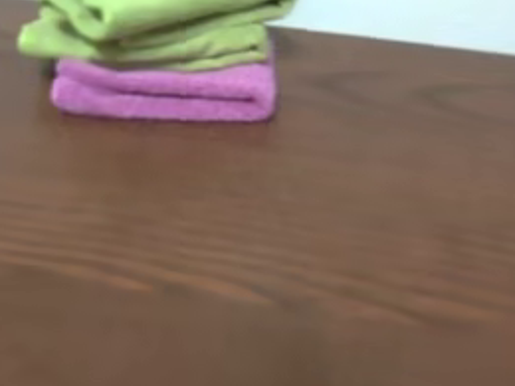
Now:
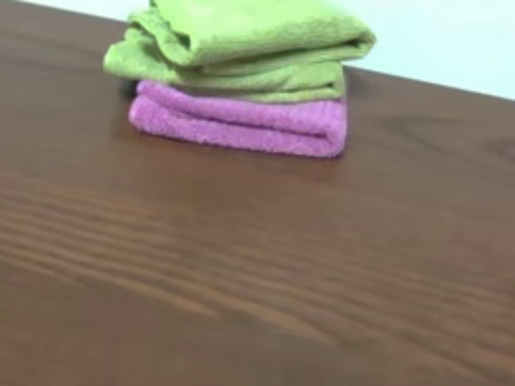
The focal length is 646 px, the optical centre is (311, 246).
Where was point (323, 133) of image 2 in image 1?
[252, 97]
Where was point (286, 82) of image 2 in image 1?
[208, 48]
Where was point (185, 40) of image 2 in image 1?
[98, 14]
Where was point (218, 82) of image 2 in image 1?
[139, 54]
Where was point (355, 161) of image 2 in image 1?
[286, 122]
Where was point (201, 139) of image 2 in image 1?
[127, 114]
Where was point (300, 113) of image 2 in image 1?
[225, 79]
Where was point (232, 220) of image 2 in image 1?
[165, 194]
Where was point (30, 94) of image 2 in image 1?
out of view
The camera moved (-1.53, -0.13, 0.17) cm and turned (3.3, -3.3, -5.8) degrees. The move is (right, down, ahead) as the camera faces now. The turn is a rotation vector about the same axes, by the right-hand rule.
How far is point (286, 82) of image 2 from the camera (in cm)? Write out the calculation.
In image 1: (208, 48)
Lens distortion: small
With the camera's turn undone = (208, 48) rotated by (-3.3, 3.3, 5.8) degrees = (265, 82)
Shift in x = 265 - 286 = -21 px
Pixels from centre = 265 - 311 = -46 px
Depth = (focal length * move right - pixels from centre * move ahead) / shift = (646 * (-1.53) - (-46) * 0.17) / (-21) = (-988.38 - (-7.82)) / (-21) = -980.56 / (-21) = 46.7 cm
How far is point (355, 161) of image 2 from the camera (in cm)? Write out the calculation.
In image 1: (286, 122)
Lens distortion: small
With the camera's turn undone = (286, 122) rotated by (-3.3, 3.3, 5.8) degrees = (334, 160)
Shift in x = 334 - 355 = -21 px
Pixels from centre = 334 - 311 = 23 px
Depth = (focal length * move right - pixels from centre * move ahead) / shift = (646 * (-1.53) - 23 * 0.17) / (-21) = (-988.38 - 3.91) / (-21) = -992.29 / (-21) = 47.3 cm
